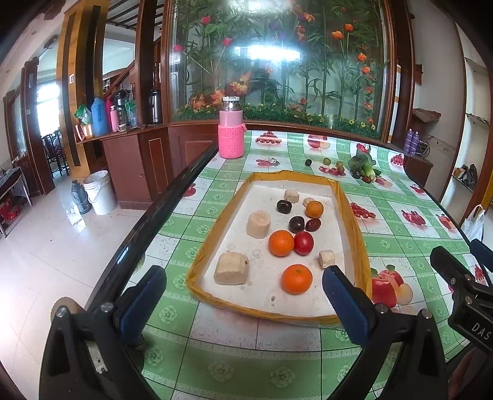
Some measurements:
More than 200 millimeters wide: is that true of the pink crochet-covered bottle? (yes/no)

no

the red date or the pink crochet-covered bottle nearer to camera

the red date

Please determine how far apart the red date at (312, 225) and the red tomato at (303, 243) are.

58 millimeters

